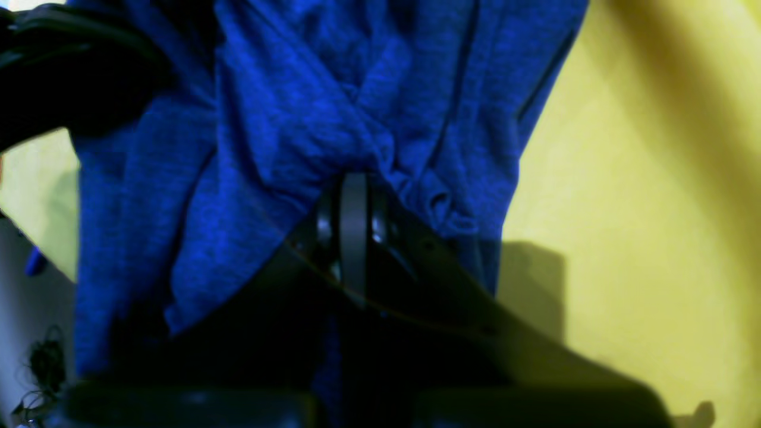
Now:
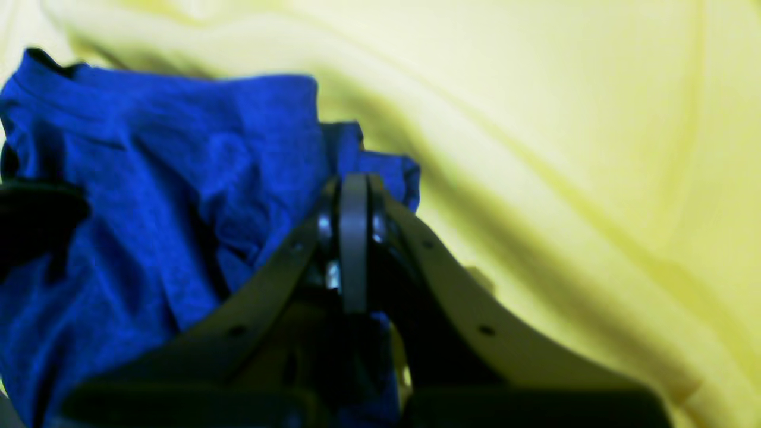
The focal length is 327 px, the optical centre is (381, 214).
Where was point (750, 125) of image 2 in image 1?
out of view
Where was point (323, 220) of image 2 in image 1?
on the gripper
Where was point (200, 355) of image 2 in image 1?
on the gripper
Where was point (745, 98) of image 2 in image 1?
out of view
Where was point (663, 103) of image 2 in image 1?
out of view
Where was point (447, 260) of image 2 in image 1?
on the gripper
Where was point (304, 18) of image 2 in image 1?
out of view
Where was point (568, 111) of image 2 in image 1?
out of view
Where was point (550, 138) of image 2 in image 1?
out of view
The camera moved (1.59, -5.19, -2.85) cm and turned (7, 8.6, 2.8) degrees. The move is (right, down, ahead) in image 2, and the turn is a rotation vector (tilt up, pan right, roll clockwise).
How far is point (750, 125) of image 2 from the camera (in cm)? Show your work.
Same point in image 1: out of view, so can't triangulate
Depth ≈ 11.0 cm
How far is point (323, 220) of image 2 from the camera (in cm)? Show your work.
Same point in image 1: it moves with the camera, so can't triangulate
Depth ≈ 9.9 cm
